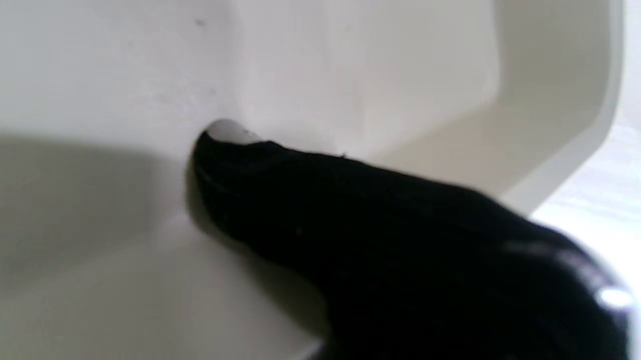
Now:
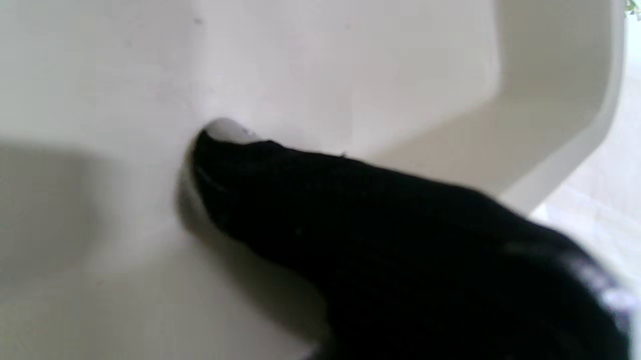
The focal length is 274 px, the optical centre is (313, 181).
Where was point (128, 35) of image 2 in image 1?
out of view
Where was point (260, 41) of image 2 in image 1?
out of view
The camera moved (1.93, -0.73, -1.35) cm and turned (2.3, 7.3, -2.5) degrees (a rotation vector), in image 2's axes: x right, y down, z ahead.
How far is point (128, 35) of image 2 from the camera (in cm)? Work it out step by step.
Same point in image 1: out of view, so can't triangulate
Depth by eye: about 9.2 cm
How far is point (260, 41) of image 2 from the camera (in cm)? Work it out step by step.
Same point in image 1: out of view, so can't triangulate
Depth by eye: about 11.4 cm
